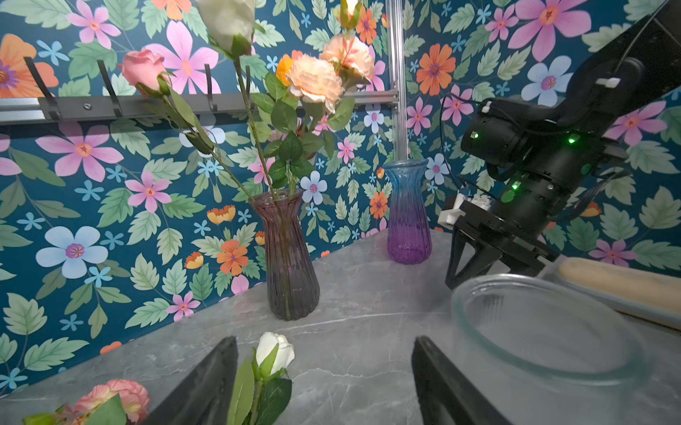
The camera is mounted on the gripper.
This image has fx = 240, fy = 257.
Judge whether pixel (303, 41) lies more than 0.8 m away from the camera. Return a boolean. false
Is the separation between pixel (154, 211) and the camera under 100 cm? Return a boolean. true
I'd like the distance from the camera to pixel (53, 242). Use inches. about 15.9 in
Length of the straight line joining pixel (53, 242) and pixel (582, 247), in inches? about 40.5 in
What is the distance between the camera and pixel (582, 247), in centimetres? about 51.6 cm
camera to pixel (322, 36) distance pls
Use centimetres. about 62.3 cm
